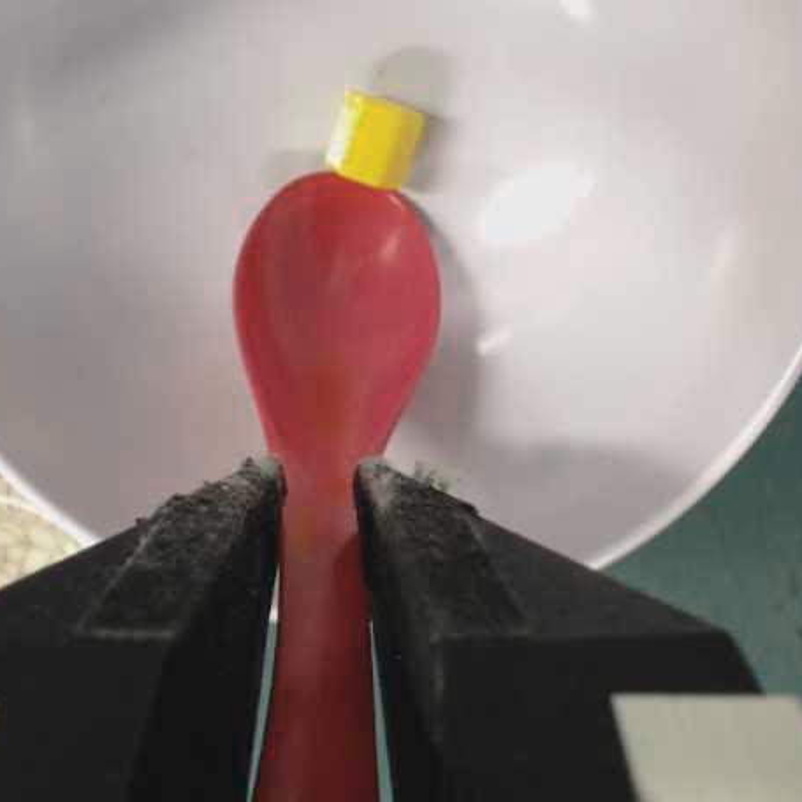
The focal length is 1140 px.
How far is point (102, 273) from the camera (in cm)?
20.5
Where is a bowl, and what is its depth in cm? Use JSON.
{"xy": [662, 352], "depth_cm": 19.3}
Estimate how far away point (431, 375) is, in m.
0.218
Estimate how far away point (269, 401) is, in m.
0.180
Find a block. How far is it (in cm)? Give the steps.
Pixel: (375, 139)
Endpoints: (363, 185), (391, 100)
Apparent span = √((391 − 363)² + (185 − 100)²) = 89 px
Real span ≈ 1.5 cm
Depth = focal length × real span ÷ apparent span = 1140 × 1.5 ÷ 89 = 19.2 cm
